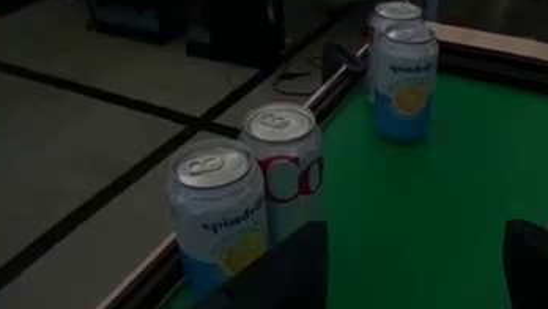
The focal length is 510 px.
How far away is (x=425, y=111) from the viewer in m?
0.552

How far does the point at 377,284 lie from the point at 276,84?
84.91 inches

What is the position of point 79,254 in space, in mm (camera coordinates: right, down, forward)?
(-588, 309, 1694)

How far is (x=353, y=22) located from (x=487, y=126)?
103.38 inches

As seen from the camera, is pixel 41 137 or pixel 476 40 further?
pixel 41 137

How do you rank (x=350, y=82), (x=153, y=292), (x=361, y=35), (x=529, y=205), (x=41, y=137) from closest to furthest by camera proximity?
1. (x=153, y=292)
2. (x=529, y=205)
3. (x=350, y=82)
4. (x=41, y=137)
5. (x=361, y=35)

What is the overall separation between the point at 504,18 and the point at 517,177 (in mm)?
2757

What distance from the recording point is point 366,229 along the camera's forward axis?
18.25 inches

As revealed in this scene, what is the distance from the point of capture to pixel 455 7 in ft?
10.016

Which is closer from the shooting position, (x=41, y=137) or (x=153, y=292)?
(x=153, y=292)

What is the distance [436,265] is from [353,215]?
9.6 centimetres

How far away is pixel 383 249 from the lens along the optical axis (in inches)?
17.36

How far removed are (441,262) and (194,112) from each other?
6.616ft

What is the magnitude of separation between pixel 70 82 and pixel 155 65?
1.321 ft

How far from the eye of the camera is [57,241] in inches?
68.96

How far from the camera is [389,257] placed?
1.416ft

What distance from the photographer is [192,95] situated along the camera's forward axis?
97.94 inches

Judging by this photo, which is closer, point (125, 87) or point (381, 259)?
point (381, 259)

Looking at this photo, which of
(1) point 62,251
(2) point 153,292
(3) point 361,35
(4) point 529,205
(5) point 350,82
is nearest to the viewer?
(2) point 153,292

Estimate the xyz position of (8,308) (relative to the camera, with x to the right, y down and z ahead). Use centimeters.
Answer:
(-72.1, 42.6, 154.9)

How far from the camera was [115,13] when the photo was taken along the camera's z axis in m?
3.096

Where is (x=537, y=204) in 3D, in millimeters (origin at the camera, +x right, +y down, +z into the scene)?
(261, 50, 470)

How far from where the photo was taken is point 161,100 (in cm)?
246.0
